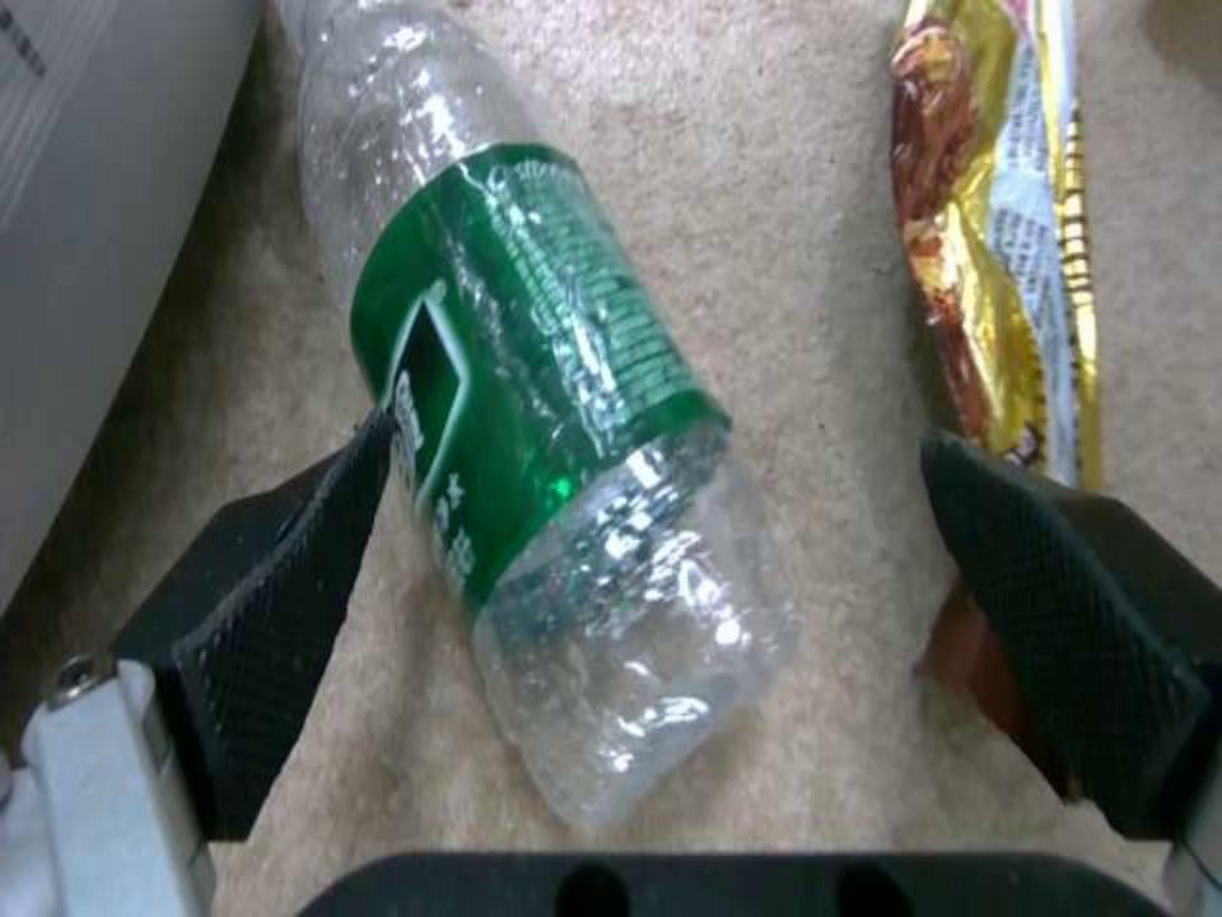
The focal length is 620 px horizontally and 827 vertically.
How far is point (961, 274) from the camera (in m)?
0.171
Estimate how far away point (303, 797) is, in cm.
15.5
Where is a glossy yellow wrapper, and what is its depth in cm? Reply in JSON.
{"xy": [987, 135], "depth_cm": 18.2}
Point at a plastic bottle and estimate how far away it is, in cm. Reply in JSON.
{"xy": [583, 492], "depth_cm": 11.2}
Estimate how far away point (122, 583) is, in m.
0.163
